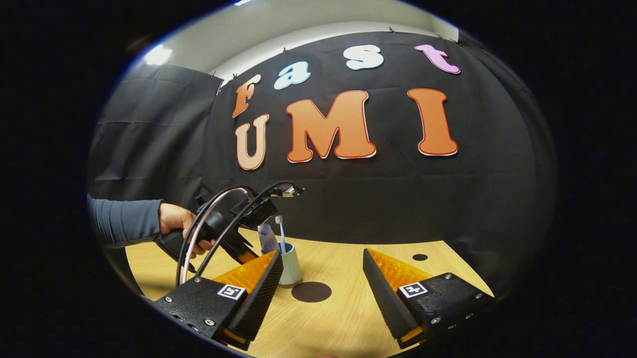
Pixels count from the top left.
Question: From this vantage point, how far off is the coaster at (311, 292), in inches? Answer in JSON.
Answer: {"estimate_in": 12.3}

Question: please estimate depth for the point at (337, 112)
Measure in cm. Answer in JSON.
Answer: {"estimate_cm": 56.6}

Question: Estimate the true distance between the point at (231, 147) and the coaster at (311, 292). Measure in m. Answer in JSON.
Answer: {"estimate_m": 0.994}

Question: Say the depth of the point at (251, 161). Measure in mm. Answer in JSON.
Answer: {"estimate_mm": 815}

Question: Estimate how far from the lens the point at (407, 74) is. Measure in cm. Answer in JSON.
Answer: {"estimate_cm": 42.5}

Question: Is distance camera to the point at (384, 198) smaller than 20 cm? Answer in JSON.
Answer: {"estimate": false}

